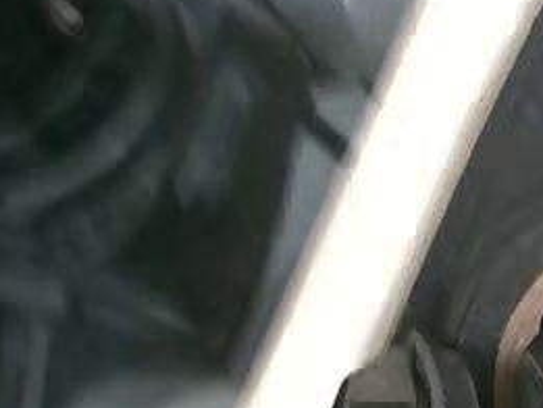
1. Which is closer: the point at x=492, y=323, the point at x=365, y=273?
The point at x=492, y=323
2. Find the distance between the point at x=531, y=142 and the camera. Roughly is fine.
13 cm
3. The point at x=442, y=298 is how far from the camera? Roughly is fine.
12 cm
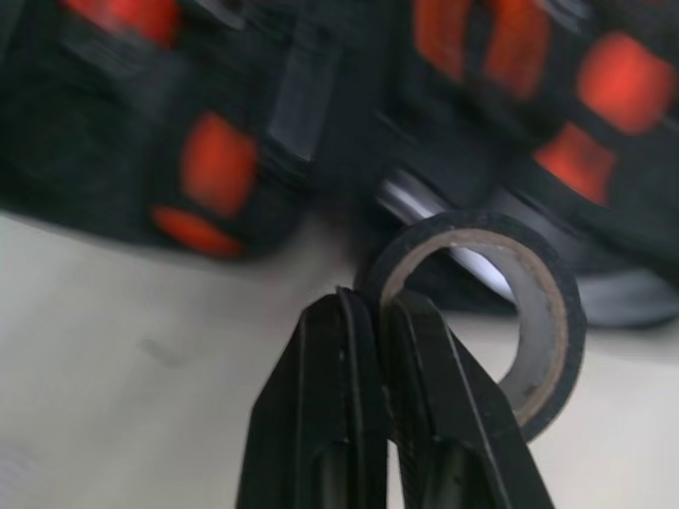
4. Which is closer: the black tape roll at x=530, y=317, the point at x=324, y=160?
The black tape roll at x=530, y=317
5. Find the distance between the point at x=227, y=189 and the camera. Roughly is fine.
16 cm
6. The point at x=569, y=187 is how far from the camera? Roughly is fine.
17 cm
